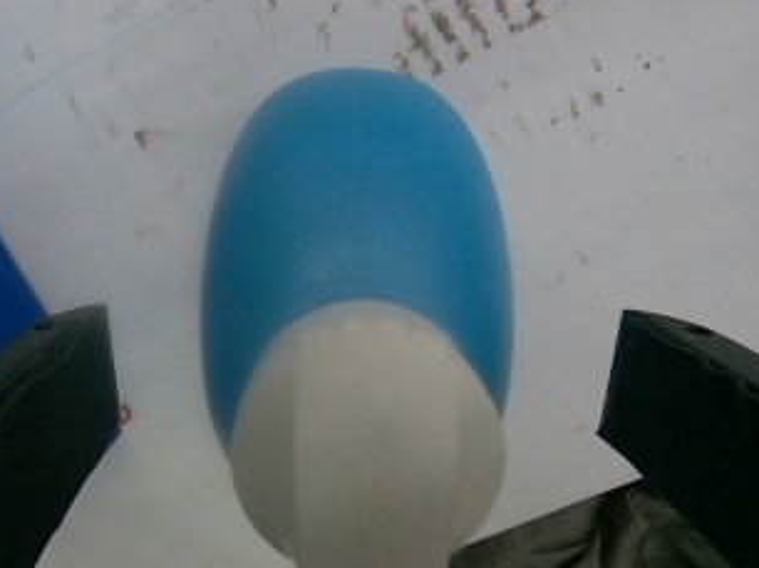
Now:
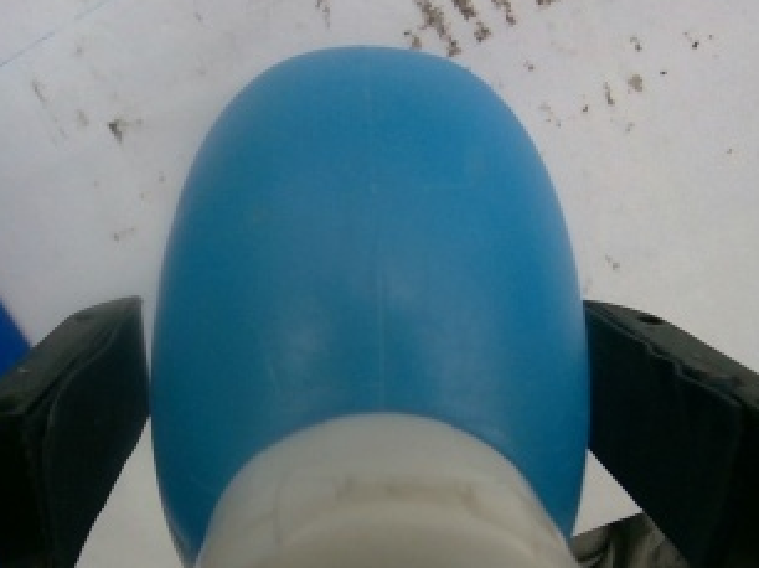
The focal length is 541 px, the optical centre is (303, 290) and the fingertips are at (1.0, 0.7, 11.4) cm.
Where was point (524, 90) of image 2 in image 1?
[500, 104]
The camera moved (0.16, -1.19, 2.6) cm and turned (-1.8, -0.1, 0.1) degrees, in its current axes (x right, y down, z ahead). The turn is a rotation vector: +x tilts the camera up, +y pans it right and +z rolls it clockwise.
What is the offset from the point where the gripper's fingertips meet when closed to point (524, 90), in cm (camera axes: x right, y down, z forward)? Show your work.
Same point in image 1: (500, 104)
Lens distortion: small
With the camera's turn undone = (500, 104) rotated by (1.8, 0.1, -0.1) degrees = (503, 84)
Shift in x = 503 − 524 = -21 px
Pixels from centre = 503 − 303 = 200 px
Depth = (focal length × move right − pixels from centre × move ahead) / shift = (541 × 0.16 − 200 × 2.6) / (-21) = (86.56 − 520) / (-21) = -433.44 / (-21) = 20.6 cm
Right of the camera = (x − centre x) × depth / focal length = (524 − 303) × 20.6 / 541 = 8.4 cm
Down from the camera = (y − centre y) × depth / focal length = (90 − 290) × 20.6 / 541 = -7.6 cm
Offset = (right, down, depth) − fingertips = (8.4, -7.6, 20.6) − (1.0, 0.7, 11.4) = (7.4, -8.3, 9.2) cm
Would closing now pinch that exact spot? no
